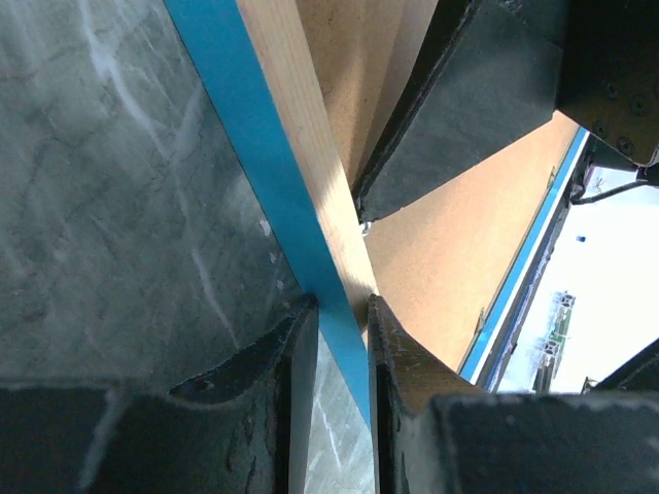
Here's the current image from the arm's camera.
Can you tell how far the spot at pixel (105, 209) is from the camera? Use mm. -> 89
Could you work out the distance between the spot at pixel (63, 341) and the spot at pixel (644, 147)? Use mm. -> 155
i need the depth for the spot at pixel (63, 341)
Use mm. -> 89
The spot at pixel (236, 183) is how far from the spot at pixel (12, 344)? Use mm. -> 57
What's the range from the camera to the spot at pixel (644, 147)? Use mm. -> 123
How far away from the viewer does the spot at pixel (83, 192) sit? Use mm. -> 85
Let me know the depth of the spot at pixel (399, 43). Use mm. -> 138
